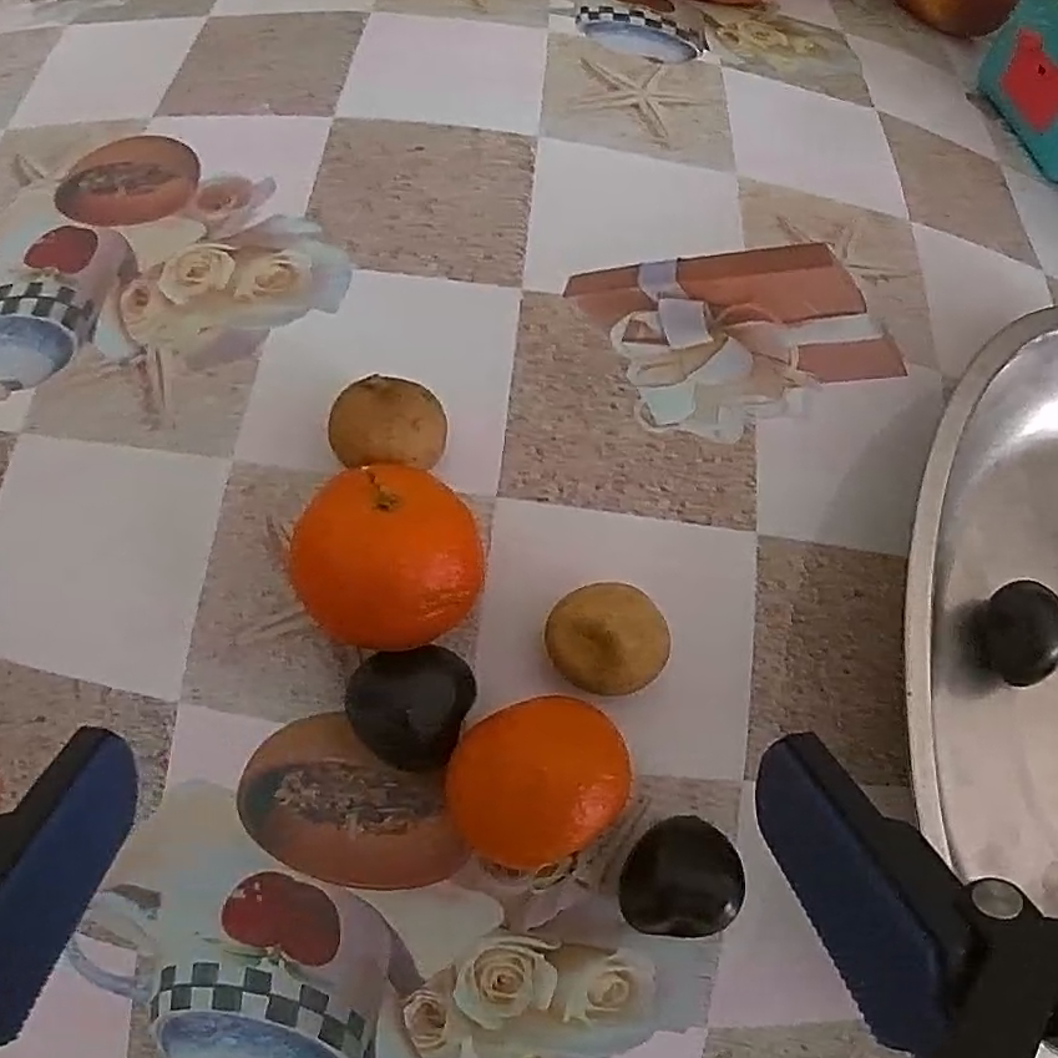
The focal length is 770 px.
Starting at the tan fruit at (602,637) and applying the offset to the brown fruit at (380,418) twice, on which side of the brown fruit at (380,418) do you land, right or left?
left
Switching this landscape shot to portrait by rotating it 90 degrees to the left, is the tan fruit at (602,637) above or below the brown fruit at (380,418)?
above
